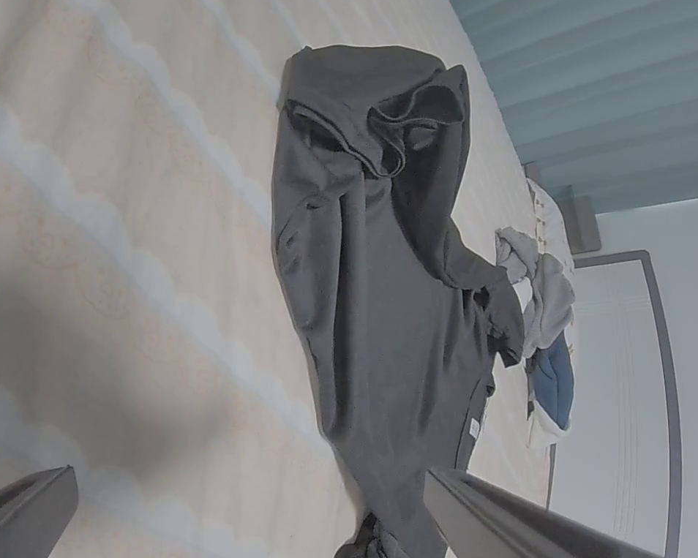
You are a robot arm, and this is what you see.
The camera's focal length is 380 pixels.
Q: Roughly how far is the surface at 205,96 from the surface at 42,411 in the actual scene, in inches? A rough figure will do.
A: approximately 6 in
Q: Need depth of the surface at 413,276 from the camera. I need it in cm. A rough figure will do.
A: approximately 34 cm
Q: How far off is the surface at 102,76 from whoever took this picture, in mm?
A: approximately 123 mm
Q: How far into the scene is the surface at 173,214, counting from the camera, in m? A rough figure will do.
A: approximately 0.15 m
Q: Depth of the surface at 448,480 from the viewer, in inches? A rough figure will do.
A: approximately 4 in
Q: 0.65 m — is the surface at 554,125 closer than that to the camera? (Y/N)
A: N
